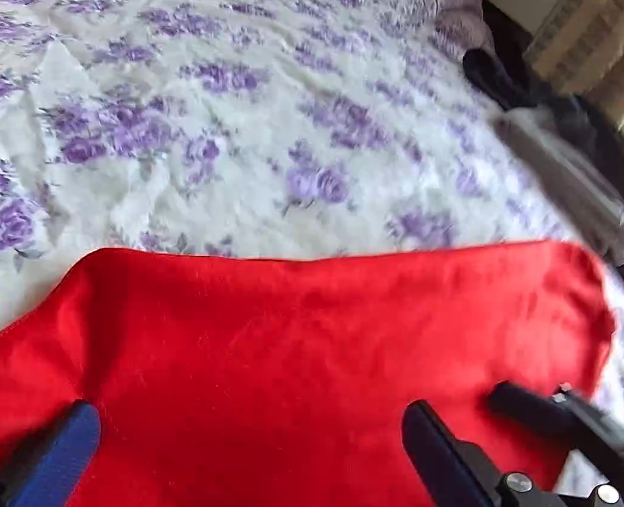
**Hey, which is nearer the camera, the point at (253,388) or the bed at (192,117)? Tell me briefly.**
That would be the point at (253,388).

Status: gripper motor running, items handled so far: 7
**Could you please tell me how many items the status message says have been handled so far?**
The status message says 7 items have been handled so far.

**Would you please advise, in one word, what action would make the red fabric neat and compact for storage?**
Folding

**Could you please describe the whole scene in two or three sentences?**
A piece of bright red fabric lies on a white sheet printed with purple flowers, in what looks like a bedroom. The dark and blue fingers of a gripper reach in from the bottom of the view. Some black and grey fabric items sit at the right side, near a brown object in the upper corner.

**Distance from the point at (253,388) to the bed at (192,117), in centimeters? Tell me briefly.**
Somewhere around 14.6cm.

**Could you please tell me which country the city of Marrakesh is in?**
Morocco

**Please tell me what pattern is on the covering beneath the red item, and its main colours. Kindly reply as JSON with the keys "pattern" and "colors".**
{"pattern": "floral", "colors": ["white", "purple"]}

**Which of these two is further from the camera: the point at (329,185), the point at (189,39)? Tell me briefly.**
The point at (189,39) is further.

